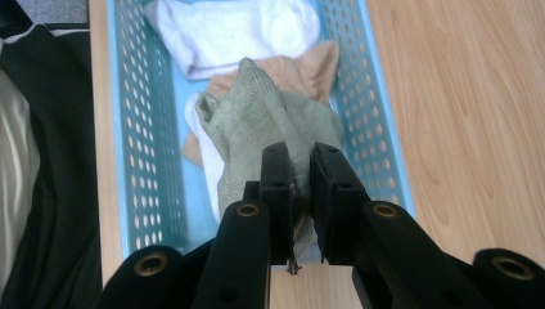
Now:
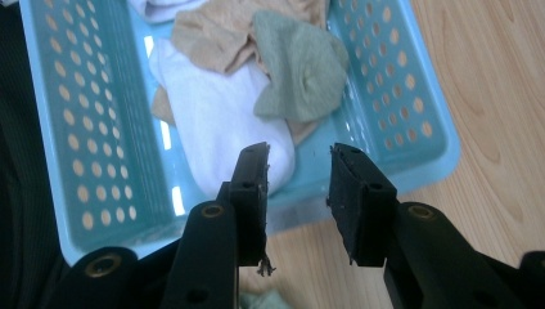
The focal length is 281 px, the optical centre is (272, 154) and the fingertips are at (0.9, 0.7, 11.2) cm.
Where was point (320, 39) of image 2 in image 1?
[324, 116]
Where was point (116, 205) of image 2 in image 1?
[151, 230]
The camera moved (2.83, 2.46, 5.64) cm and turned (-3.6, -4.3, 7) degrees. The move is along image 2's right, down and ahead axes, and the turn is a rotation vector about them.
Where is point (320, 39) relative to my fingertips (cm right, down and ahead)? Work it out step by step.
Match in image 1: (324, 116)
Lens distortion: small
Corrected for the turn = (324, 116) rotated by (3.6, 4.3, -7) degrees = (341, 90)
Parallax in y = 90 − 39 = 51 px
Pixels from centre = 90 − 154 = -64 px
Depth = (focal length × move down − pixels from centre × move ahead) ÷ parallax = (281 × 2.46 − (-64) × 5.64) ÷ 51 = (691.26 − (-360.96)) ÷ 51 = 1052.22 ÷ 51 = 20.6 cm
Right of the camera = (x − centre x) × depth ÷ focal length = (320 − 272) × 20.6 ÷ 281 = 3.5 cm
Down from the camera = (y − centre y) × depth ÷ focal length = (39 − 154) × 20.6 ÷ 281 = -8.4 cm
Offset = (right, down, depth) − fingertips = (3.5, -8.4, 20.6) − (0.9, 0.7, 11.2) = (2.6, -9.1, 9.4) cm
Between the fingers? no
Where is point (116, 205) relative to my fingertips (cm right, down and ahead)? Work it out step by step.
Match in image 1: (151, 230)
Lens distortion: small
Corrected for the turn = (151, 230) rotated by (3.6, 4.3, -7) degrees = (185, 222)
Parallax in x = 185 − 116 = 69 px
Pixels from centre = 185 − 272 = -87 px
Depth = (focal length × move right − pixels from centre × move ahead) ÷ parallax = (281 × 2.83 − (-87) × 5.64) ÷ 69 = (795.23 − (-490.68)) ÷ 69 = 1285.91 ÷ 69 = 18.6 cm
Right of the camera = (x − centre x) × depth ÷ focal length = (116 − 272) × 18.6 ÷ 281 = -10.3 cm
Down from the camera = (y − centre y) × depth ÷ focal length = (205 − 154) × 18.6 ÷ 281 = 3.4 cm
Offset = (right, down, depth) − fingertips = (-10.3, 3.4, 18.6) − (0.9, 0.7, 11.2) = (-11.2, 2.7, 7.4) cm
Between the fingers? no
